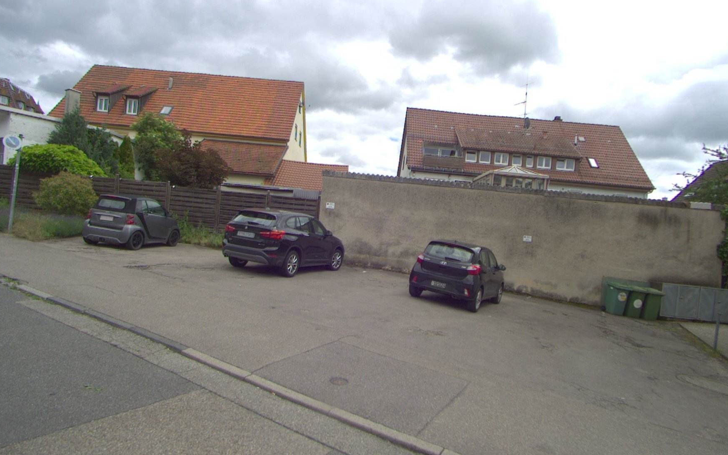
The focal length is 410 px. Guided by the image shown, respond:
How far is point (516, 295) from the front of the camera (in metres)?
14.5

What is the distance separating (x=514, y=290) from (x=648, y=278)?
16.4 ft

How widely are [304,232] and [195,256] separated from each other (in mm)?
3770

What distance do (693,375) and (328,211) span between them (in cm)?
1106

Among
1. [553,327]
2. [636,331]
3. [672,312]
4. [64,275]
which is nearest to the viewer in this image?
[64,275]

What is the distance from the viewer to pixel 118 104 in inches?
1344

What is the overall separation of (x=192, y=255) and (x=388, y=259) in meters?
6.67

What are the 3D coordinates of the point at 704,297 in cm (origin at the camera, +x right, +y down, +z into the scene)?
(1195, 236, 1443)

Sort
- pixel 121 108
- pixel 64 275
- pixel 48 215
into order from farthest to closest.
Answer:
pixel 121 108 → pixel 48 215 → pixel 64 275

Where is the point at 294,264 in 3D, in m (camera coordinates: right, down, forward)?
(-1.77, 0.90, 10.45)

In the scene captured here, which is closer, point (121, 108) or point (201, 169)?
point (201, 169)

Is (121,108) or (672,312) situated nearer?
(672,312)

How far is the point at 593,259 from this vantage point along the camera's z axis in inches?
596

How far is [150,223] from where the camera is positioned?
12390mm

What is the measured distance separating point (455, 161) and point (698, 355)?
2423 centimetres

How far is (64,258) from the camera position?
9.06m

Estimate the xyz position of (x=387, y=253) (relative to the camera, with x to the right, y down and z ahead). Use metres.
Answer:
(0.86, 0.91, 15.08)

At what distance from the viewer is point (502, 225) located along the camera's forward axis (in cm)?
1513

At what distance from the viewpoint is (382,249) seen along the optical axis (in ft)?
49.5

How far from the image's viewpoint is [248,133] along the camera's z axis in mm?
32548

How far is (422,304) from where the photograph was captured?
9331 millimetres

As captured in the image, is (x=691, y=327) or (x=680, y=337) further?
(x=691, y=327)

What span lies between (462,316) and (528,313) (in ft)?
10.3
